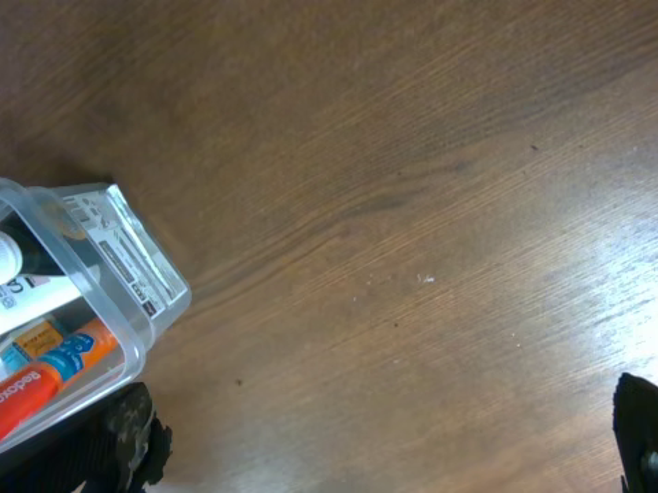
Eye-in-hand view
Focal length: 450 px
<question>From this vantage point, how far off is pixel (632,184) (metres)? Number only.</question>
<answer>0.284</answer>
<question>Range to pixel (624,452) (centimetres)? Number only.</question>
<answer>8.0</answer>
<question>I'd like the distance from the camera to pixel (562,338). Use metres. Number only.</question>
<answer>0.321</answer>
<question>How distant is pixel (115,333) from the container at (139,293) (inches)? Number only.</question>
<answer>1.5</answer>
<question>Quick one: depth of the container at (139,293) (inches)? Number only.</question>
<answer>11.5</answer>
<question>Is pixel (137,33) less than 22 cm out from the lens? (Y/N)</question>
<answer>N</answer>
